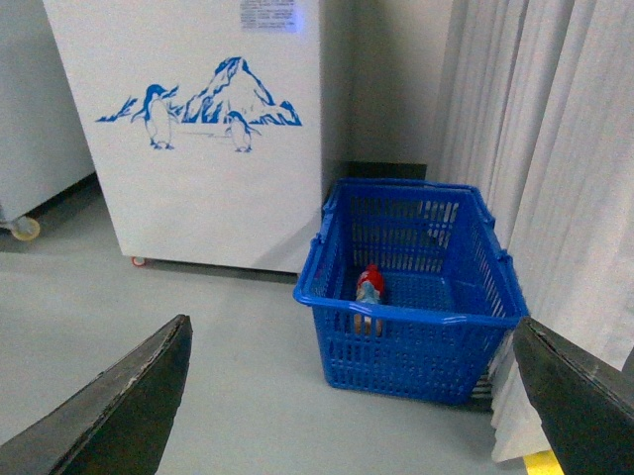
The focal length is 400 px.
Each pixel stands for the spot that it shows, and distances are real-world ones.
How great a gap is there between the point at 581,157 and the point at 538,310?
21.8cm

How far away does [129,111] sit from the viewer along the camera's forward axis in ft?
2.54

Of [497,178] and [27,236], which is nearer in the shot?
[497,178]

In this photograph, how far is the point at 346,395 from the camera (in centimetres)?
72.0

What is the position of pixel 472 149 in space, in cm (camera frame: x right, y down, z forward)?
(36.4, -21.8, 92.5)

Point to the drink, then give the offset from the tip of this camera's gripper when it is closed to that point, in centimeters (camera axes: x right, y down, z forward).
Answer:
[369, 287], offset (10.4, 7.5, 75.7)

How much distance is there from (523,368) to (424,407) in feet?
2.20

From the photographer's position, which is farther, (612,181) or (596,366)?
(612,181)

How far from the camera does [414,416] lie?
2.250ft

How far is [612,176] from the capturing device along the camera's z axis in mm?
379

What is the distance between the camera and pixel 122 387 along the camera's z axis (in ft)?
0.24

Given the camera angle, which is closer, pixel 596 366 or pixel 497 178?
pixel 596 366

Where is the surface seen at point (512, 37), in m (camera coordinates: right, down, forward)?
(0.318, -0.336, 0.637)

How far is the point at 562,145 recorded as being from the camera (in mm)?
483

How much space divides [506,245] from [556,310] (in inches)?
7.74

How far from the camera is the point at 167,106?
2.482 feet

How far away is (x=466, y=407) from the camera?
2.287 ft

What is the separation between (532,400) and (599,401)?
0.02 m

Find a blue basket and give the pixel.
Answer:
(416,328)
